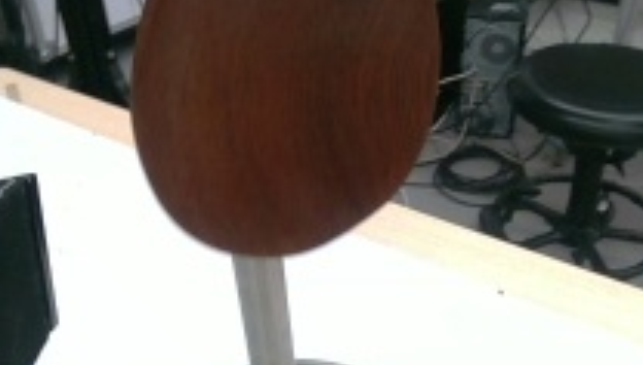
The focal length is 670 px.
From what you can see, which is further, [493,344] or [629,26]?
[629,26]

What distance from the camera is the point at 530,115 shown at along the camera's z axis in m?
1.122

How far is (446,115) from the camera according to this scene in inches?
73.63

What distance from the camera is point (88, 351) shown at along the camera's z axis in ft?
1.297

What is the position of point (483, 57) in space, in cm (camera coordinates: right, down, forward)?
(42.0, -32.7, 176.2)

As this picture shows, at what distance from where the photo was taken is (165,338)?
40.1 cm

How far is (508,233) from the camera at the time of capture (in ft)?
4.953

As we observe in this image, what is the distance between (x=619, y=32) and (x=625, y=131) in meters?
0.949

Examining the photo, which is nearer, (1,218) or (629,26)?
(1,218)

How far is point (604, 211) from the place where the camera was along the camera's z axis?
55.91 inches

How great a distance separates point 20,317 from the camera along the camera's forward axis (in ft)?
0.274

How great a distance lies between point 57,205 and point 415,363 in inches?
12.34

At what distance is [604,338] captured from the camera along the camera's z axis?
0.387 meters

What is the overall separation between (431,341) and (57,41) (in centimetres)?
195.1

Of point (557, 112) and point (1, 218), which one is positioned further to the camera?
point (557, 112)

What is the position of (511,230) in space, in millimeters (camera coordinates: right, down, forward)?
(422, 106, 1517)

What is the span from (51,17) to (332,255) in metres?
1.775

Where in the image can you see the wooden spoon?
[289,35]
